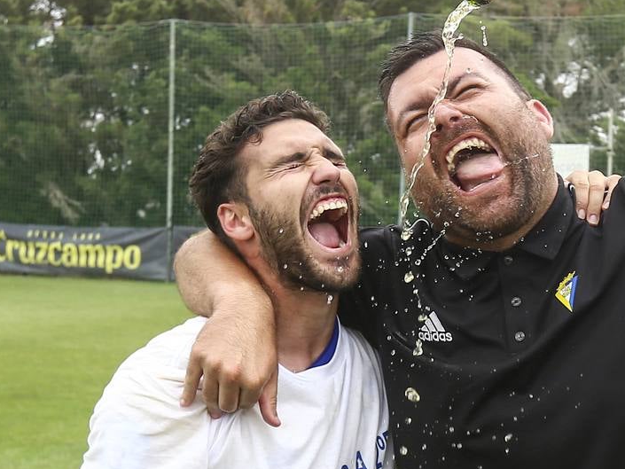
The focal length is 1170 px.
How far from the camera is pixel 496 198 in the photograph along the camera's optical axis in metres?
2.61

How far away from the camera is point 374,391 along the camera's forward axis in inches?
112

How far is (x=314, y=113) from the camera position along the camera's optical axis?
311 cm

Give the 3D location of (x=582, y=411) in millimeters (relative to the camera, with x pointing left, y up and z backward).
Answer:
(-556, -367, -2384)

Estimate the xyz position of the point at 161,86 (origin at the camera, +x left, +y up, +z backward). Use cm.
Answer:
(290, 287, -2289)

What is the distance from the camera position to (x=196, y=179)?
122 inches

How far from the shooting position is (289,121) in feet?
9.96

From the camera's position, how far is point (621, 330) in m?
2.41

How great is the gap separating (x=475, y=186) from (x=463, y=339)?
361 mm

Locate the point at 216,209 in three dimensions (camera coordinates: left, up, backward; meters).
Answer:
(0.25, 0.07, -3.09)

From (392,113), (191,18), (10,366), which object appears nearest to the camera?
(392,113)

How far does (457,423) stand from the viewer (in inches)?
99.6

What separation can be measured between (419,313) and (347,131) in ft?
58.0

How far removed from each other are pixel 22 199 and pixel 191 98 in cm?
409

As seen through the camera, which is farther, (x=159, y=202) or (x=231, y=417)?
(x=159, y=202)

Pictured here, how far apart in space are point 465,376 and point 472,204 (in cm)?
39

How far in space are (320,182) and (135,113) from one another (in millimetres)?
20824

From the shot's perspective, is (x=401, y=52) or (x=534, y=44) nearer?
(x=401, y=52)

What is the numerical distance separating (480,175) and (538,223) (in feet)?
0.63

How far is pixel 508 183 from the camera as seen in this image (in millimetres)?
2640

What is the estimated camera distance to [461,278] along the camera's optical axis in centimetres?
269

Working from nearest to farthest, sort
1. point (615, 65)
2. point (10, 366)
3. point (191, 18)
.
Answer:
point (10, 366), point (615, 65), point (191, 18)

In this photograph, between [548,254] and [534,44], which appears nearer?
[548,254]
